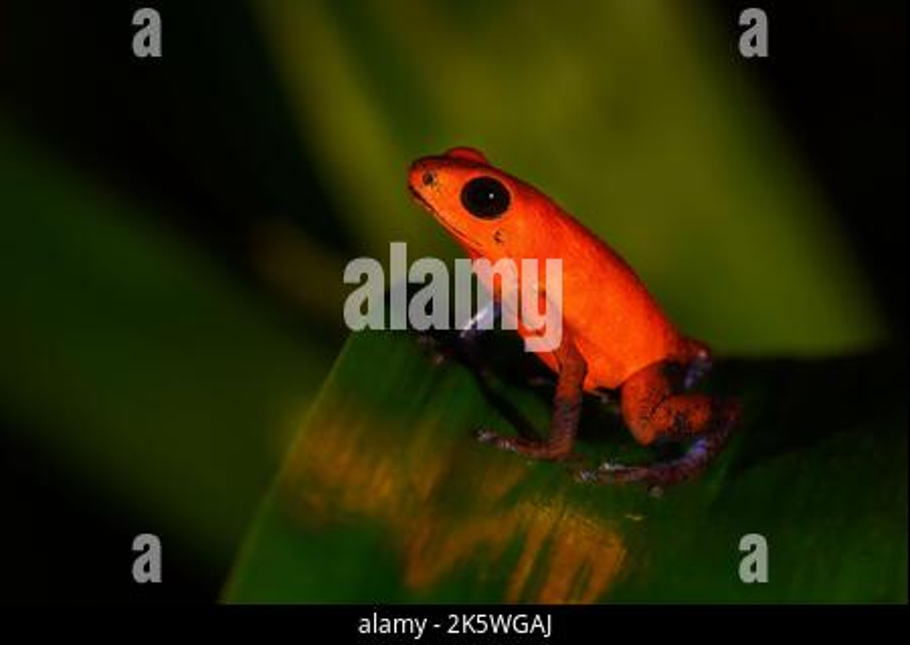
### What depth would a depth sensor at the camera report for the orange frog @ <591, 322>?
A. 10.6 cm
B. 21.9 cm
A. 10.6 cm

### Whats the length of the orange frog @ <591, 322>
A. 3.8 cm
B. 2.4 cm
B. 2.4 cm

